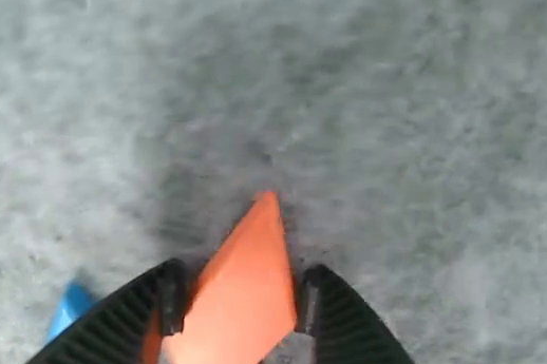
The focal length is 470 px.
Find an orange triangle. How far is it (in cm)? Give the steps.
Position in the image: (241, 311)
Endpoints: (198, 277), (281, 339)
Size in the image = sqrt((281 - 198)^2 + (339 - 277)^2) = 104 px
Real size: about 2.5 cm
Depth = focal length * real size / size in the image = 470 * 2.5 / 104 = 11.3 cm
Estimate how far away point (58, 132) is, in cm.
9.9
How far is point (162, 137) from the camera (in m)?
0.098
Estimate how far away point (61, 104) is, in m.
0.096
